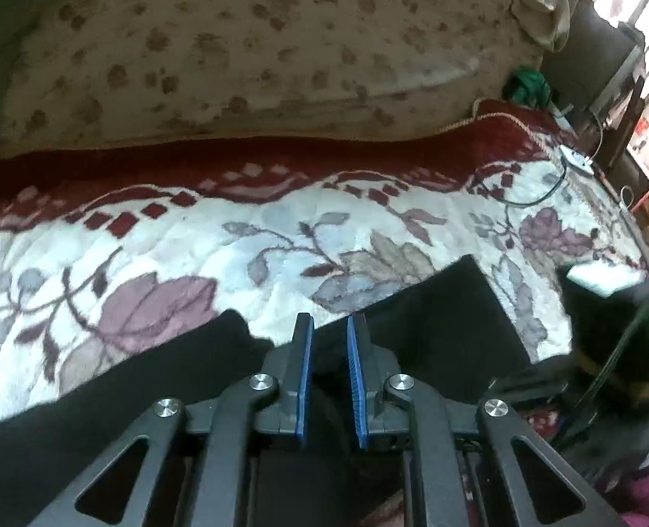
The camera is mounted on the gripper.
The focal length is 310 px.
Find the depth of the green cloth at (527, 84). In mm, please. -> It's roughly 534 mm from the lens.
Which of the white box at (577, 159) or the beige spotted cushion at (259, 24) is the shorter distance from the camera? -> The beige spotted cushion is closer.
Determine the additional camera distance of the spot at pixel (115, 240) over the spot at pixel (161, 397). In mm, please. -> My estimate is 75 mm.
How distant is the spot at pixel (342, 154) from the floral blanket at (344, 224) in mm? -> Around 164 mm, point to point.
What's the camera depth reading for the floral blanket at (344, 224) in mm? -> 296 mm from the camera.
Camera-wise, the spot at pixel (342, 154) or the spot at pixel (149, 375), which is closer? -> The spot at pixel (149, 375) is nearer the lens.
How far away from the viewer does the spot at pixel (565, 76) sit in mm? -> The camera is 578 mm from the spot at pixel (565, 76).
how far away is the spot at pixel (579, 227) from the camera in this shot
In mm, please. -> Around 384 mm.
